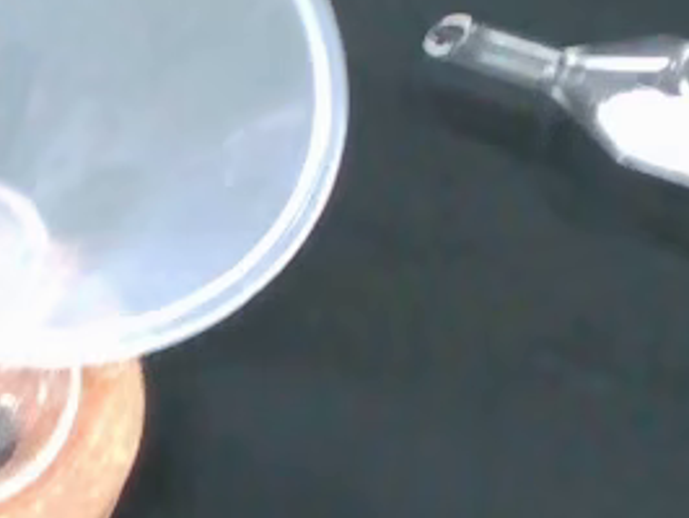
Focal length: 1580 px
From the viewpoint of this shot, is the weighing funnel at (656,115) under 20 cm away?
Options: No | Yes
No
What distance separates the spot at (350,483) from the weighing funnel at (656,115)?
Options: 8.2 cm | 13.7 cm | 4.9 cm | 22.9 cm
13.7 cm
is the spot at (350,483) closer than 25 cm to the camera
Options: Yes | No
No
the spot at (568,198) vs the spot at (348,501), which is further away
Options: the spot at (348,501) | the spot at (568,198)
the spot at (568,198)
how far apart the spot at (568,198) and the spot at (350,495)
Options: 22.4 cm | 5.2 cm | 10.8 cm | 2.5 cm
10.8 cm
